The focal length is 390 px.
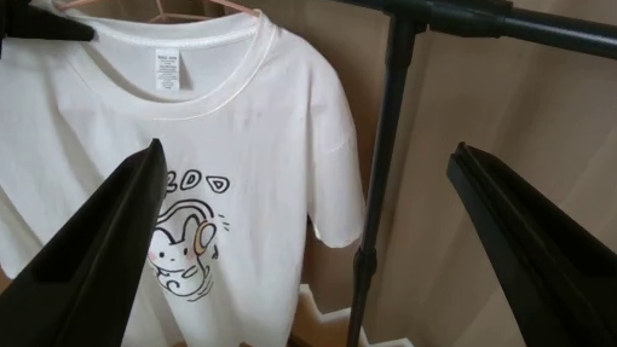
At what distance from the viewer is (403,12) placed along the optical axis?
0.31m

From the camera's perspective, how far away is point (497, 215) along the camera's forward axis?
12.6cm

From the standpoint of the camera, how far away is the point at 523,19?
0.28 m

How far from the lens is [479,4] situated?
0.28 meters

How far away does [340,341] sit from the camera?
124.4cm
